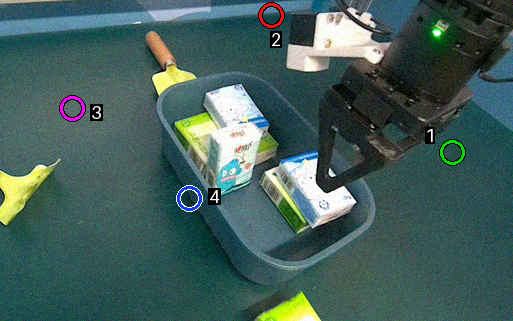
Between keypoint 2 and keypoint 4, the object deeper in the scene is keypoint 2.
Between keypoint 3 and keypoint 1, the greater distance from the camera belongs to keypoint 1.
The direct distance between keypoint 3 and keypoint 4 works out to 18.2 centimeters.
